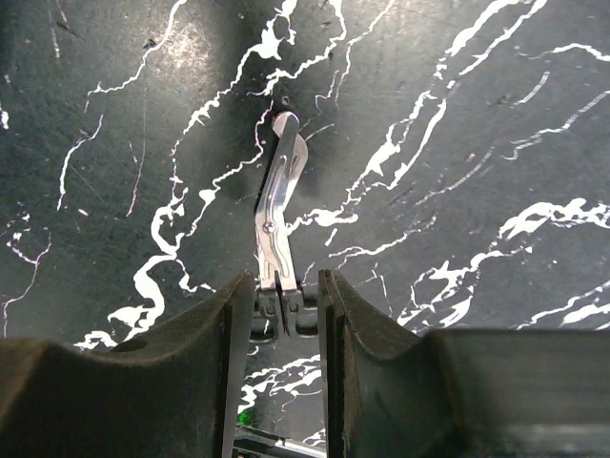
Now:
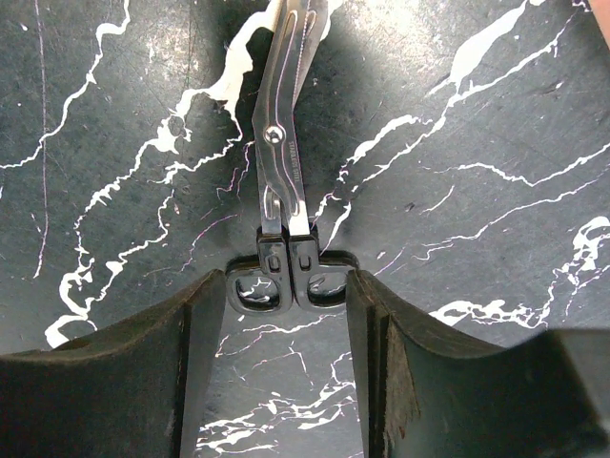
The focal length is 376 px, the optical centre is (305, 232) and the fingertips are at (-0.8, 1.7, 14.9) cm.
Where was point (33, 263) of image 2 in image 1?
[127, 199]
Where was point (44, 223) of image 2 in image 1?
[141, 152]
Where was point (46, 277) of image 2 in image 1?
[138, 213]
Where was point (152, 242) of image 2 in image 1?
[247, 164]
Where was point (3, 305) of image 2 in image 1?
[94, 249]
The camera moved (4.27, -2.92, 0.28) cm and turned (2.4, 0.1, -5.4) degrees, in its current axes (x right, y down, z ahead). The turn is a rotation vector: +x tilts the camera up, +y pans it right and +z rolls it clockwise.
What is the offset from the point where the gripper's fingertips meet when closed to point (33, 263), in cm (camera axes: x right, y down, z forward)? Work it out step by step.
Match in image 1: (127, 199)
Lens distortion: small
Corrected for the turn = (127, 199) rotated by (-2.4, -0.1, 5.4) degrees = (130, 198)
Shift in x = 130 - 33 = 97 px
Pixels from centre = 130 - 305 = -175 px
Depth = (focal length · move right - pixels from centre · move ahead) / shift = (376 · 4.27 - (-175) · 0.28) / 97 = (1605.52 - (-49)) / 97 = 1654.52 / 97 = 17.1 cm
Right of the camera = (x - centre x) · depth / focal length = (33 - 305) · 17.1 / 376 = -12.4 cm
Down from the camera = (y - centre y) · depth / focal length = (263 - 232) · 17.1 / 376 = 1.4 cm
Offset = (right, down, depth) - fingertips = (-12.4, 1.4, 17.1) - (-0.8, 1.7, 14.9) = (-11.6, -0.3, 2.2) cm
Is that point where the fingertips would close? no
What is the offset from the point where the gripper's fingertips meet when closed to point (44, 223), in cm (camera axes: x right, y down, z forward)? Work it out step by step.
Match in image 1: (141, 152)
Lens distortion: small
Corrected for the turn = (141, 152) rotated by (-2.4, -0.1, 5.4) degrees = (149, 153)
Shift in x = 149 - 44 = 105 px
Pixels from centre = 149 - 305 = -156 px
Depth = (focal length · move right - pixels from centre · move ahead) / shift = (376 · 4.27 - (-156) · 0.28) / 105 = (1605.52 - (-43.68)) / 105 = 1649.2 / 105 = 15.7 cm
Right of the camera ≈ -11.1 cm
Down from the camera ≈ -0.4 cm
Offset = (right, down, depth) - fingertips = (-11.1, -0.4, 15.7) - (-0.8, 1.7, 14.9) = (-10.3, -2.1, 0.8) cm
Is that point where the fingertips would close? no
